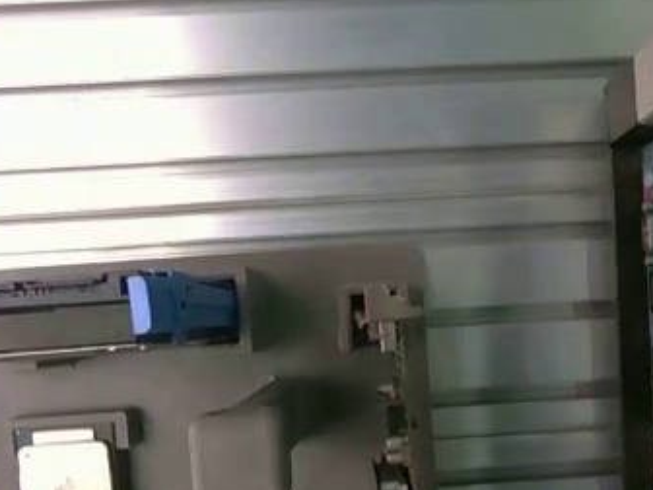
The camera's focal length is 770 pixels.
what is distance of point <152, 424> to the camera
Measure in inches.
About 14.7 in from the camera.
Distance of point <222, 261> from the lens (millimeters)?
Depth: 378 mm.
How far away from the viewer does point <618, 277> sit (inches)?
The depth is 13.8 in.
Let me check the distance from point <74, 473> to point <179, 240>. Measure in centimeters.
approx 12.1 cm
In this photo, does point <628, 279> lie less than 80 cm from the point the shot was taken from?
yes
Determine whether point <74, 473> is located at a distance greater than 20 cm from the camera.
yes
